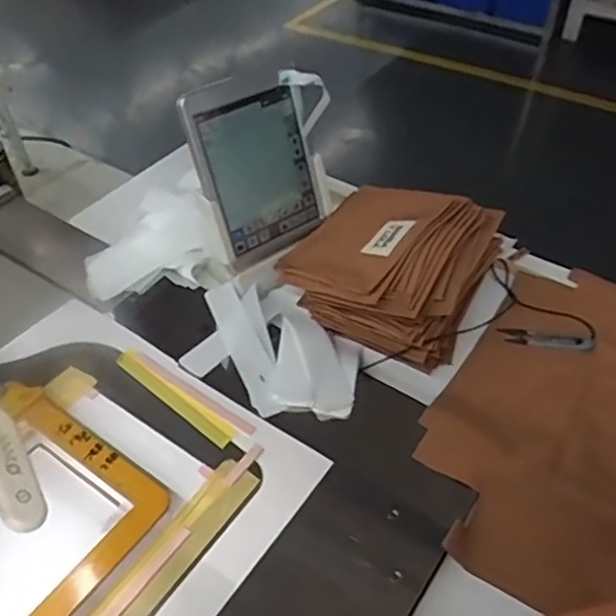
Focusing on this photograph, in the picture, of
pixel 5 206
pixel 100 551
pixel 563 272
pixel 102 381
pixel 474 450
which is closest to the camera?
pixel 100 551

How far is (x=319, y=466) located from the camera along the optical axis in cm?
58.7

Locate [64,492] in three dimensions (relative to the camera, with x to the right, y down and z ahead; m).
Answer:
(-0.224, 0.170, 0.577)

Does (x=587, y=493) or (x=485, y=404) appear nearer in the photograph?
(x=587, y=493)

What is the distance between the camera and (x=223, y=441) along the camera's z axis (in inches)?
24.04

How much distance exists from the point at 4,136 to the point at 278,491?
825 millimetres

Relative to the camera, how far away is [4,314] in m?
0.74

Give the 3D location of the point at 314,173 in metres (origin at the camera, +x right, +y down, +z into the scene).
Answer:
(0.008, -0.163, 0.766)

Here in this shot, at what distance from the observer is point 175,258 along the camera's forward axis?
788mm

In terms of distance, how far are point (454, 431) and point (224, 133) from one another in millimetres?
392

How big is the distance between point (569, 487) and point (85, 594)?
43.1 centimetres

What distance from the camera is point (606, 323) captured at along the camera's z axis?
0.72 metres

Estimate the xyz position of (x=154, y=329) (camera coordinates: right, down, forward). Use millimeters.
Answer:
(-174, 25, 713)

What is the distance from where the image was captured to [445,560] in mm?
539

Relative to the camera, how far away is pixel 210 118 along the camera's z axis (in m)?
0.67

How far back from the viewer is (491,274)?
2.621 ft

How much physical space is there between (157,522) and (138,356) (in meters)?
0.20

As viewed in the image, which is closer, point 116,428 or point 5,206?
point 116,428

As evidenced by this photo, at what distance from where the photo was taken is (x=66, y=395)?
0.65m

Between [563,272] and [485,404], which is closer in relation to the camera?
[485,404]

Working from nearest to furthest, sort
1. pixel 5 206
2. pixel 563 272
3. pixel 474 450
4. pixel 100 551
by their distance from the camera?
pixel 100 551 < pixel 474 450 < pixel 563 272 < pixel 5 206

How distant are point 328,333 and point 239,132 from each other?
24.5 cm

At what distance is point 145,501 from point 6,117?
0.78 metres
